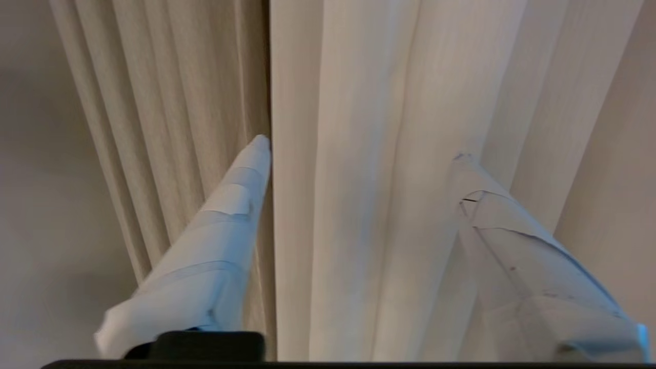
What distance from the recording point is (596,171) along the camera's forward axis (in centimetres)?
24.4

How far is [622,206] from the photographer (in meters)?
0.24

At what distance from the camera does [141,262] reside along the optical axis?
0.68m

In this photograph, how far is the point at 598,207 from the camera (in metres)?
0.25

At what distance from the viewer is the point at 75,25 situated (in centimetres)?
42.3

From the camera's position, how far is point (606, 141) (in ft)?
0.77

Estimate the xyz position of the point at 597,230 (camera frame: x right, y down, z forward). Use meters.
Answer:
(0.213, 0.031, 0.258)

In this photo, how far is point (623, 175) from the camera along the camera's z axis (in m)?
0.23

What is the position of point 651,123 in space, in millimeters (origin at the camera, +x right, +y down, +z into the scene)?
(213, -46, 214)

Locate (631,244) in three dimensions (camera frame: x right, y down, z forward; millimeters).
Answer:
(229, 40, 246)

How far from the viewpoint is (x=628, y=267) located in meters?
0.25

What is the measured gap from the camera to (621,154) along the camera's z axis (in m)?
0.23
